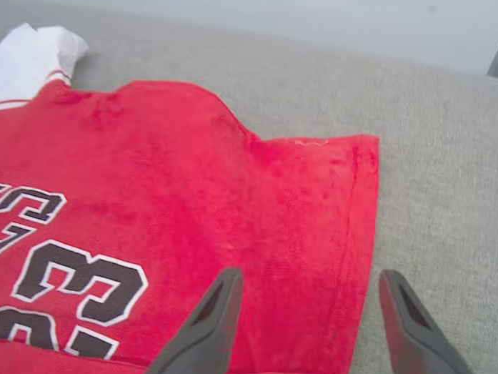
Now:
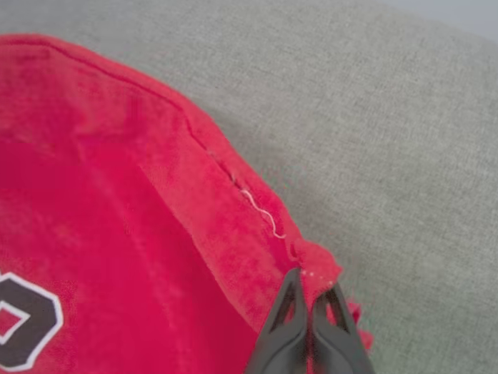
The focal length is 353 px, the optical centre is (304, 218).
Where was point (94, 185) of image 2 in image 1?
[160, 185]
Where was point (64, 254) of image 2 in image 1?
[144, 233]
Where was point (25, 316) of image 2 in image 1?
[116, 283]
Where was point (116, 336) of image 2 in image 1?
[193, 283]
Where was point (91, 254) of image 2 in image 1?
[165, 231]
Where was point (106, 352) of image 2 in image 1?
[186, 296]
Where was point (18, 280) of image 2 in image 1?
[107, 259]
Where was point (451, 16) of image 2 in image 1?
[406, 60]
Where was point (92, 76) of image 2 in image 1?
[156, 107]
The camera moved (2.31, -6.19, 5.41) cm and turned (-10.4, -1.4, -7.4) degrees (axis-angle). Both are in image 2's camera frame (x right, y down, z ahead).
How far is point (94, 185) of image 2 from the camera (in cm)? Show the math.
Match in image 1: (160, 185)
Lens distortion: small
Without the rotation = (160, 185) rotated by (10.4, 1.4, 7.4) degrees = (174, 101)
Shift in y = 101 - 185 = -84 px
Pixels from centre = 101 - 218 = -117 px
Depth = (focal length * move down - pixels from centre * move ahead) / shift = (353 * (-6.19) - (-117) * 5.41) / (-84) = (-2185.07 - (-632.97)) / (-84) = -1552.1 / (-84) = 18.5 cm
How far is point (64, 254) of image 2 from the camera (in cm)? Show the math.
Match in image 1: (144, 233)
Lens distortion: small
Without the rotation = (144, 233) rotated by (10.4, 1.4, 7.4) degrees = (156, 149)
Shift in y = 149 - 254 = -105 px
Pixels from centre = 149 - 218 = -69 px
Depth = (focal length * move down - pixels from centre * move ahead) / shift = (353 * (-6.19) - (-69) * 5.41) / (-105) = (-2185.07 - (-373.29)) / (-105) = -1811.78 / (-105) = 17.3 cm
